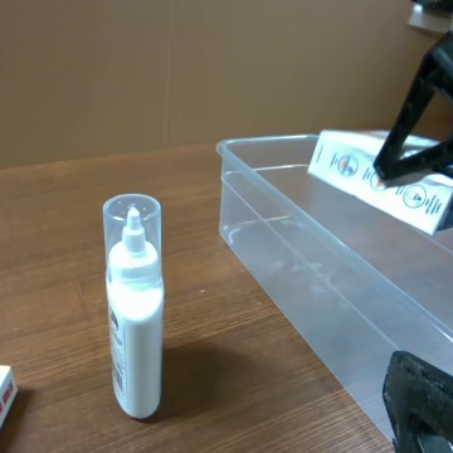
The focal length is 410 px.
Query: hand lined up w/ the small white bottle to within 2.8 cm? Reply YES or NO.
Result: NO.
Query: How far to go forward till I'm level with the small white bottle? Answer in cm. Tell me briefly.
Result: 9.6 cm forward.
